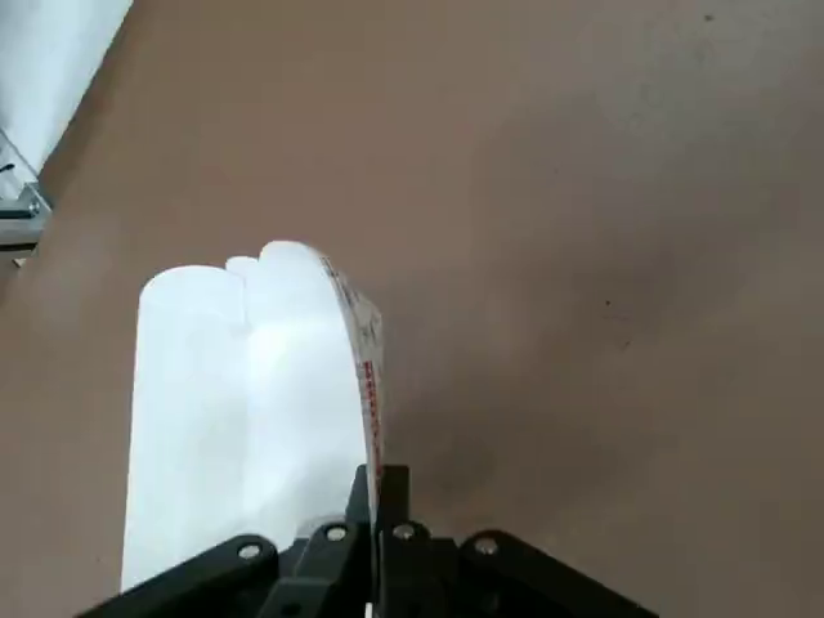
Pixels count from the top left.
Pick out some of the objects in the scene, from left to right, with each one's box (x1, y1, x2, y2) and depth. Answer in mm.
- white paper sheet: [0, 0, 131, 173]; 393 mm
- metal bracket: [0, 131, 52, 265]; 425 mm
- white paper sheet: [121, 242, 382, 590]; 193 mm

